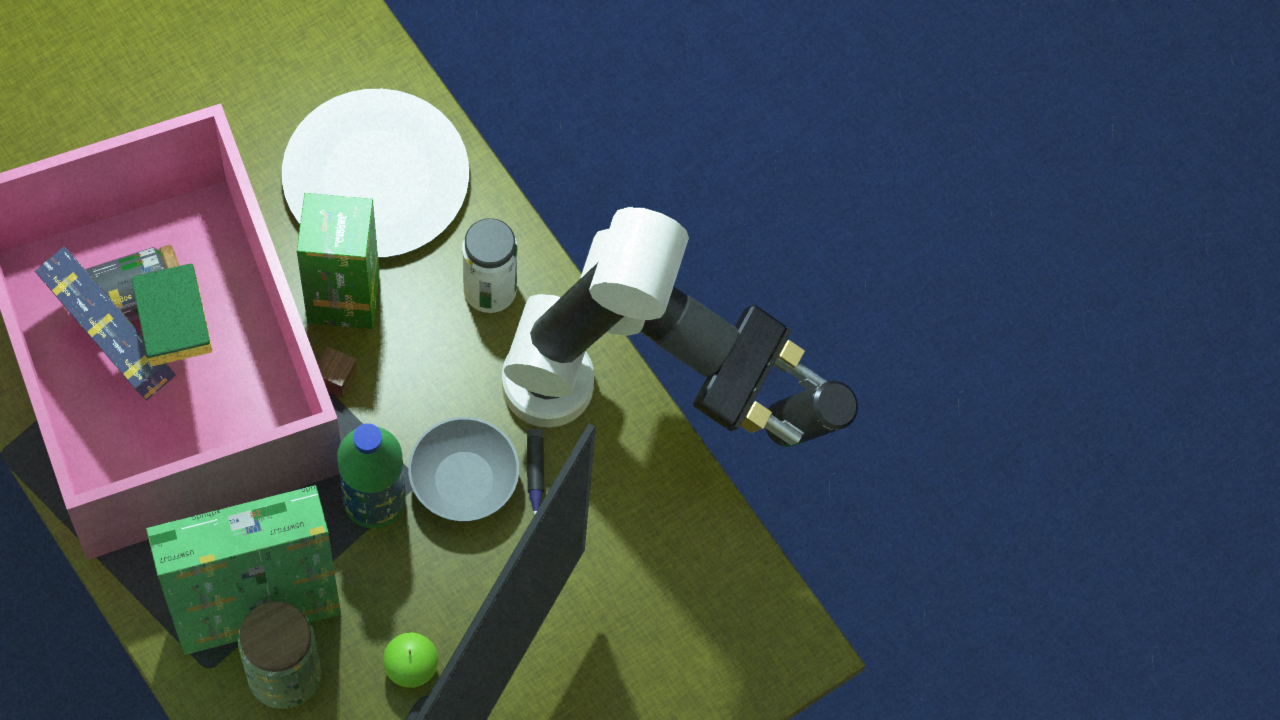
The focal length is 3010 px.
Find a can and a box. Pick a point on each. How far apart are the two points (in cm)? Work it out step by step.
Can: at (816, 411), depth ≈ 321.0 cm
Box: at (244, 565), depth ≈ 307.7 cm
Difference across the image ≈ 61.3 cm
Depth difference = 321.0 − 307.7 = 13.3 cm
Total distance = √(difference across the image² + depth difference²) = √(61.3² + 13.3²) = 62.7 cm
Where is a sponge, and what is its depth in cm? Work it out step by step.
Location: (171, 314)
Opposite edges: (140, 321), (202, 308)
Apparent span = √((202 − 140)² + (321 − 308)²) = 63 px
Physical span ≈ 6.8 cm
Distance from the camera = focal length × physical span / apparent span = 3010 × 6.8 / 63 = 324.9 cm
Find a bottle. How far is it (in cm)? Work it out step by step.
Location: (372, 476)
Opposite edges: (340, 479), (403, 471)
Apparent span = √((403 − 340)² + (479 − 471)²) = 64 px
Physical span ≈ 6.8 cm
Distance from the camera = focal length × physical span / apparent span = 3010 × 6.8 / 64 = 319.8 cm
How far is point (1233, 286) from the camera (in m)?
4.191
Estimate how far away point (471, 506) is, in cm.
336.6
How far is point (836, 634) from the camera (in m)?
3.335
